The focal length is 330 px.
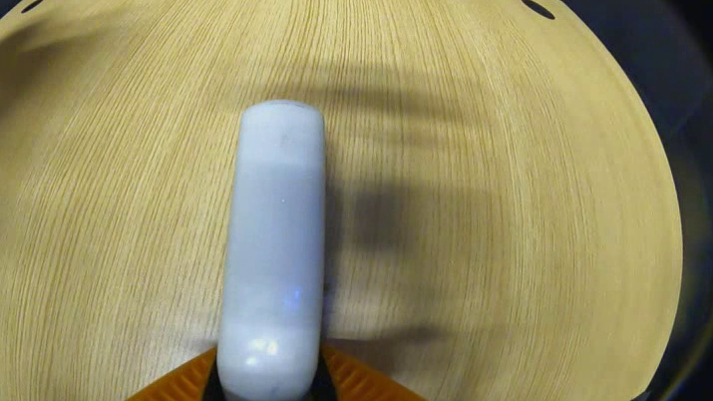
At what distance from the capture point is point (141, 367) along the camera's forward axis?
97 mm

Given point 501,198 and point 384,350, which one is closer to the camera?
point 384,350

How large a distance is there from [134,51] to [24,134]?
0.107 meters

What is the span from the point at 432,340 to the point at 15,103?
340 millimetres

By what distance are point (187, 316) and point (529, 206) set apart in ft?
0.591

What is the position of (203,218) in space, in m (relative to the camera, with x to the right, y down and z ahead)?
(-0.067, 0.009, 0.128)

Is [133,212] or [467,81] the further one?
[467,81]

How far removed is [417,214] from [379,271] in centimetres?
3.4

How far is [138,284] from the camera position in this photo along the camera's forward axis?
0.363 feet

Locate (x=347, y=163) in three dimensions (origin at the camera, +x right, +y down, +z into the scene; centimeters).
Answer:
(-0.4, -2.0, 15.0)

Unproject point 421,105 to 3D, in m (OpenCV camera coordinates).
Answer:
(0.039, -0.060, 0.172)

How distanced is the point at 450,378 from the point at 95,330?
16.6 centimetres

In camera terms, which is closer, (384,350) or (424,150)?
(384,350)

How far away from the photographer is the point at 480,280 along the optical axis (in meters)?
0.139

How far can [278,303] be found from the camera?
9.8 cm

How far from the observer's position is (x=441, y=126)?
0.168m

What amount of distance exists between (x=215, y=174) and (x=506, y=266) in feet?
0.493

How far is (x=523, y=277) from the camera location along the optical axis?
0.470ft

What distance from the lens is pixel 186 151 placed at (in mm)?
139

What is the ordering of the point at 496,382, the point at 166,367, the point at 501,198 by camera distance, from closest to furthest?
the point at 166,367
the point at 496,382
the point at 501,198

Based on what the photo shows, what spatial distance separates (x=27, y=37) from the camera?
0.161 meters

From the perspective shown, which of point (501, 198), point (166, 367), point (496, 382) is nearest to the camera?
point (166, 367)

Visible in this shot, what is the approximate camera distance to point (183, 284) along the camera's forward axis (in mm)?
116
